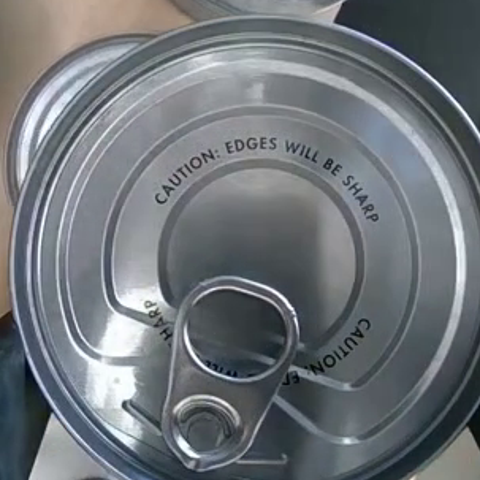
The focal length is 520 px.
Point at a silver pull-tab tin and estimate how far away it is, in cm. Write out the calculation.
Position in the image: (217, 404)
Edge pixels: (191, 469), (253, 283)
Size in pixels = √((253 - 191)² + (469 - 283)²) = 196 px
Physical size ≈ 3.2 cm
Distance = focal length × physical size / size in pixels = 520 × 3.2 / 196 = 8.5 cm
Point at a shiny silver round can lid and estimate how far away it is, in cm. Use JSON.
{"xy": [263, 216], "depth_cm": 8.9}
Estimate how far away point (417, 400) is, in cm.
8.5
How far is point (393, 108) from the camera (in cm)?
8.1
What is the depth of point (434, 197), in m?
0.08
